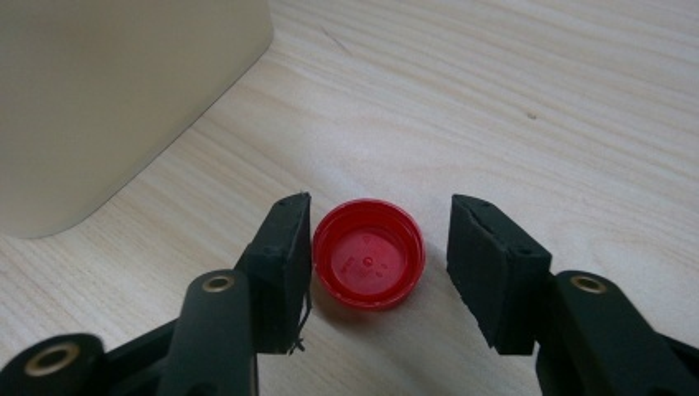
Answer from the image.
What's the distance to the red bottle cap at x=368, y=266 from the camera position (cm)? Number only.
11.1

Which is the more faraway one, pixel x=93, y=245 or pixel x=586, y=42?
pixel x=586, y=42

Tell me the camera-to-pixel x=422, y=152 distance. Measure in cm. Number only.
13.3

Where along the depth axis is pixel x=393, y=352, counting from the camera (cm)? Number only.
10.2

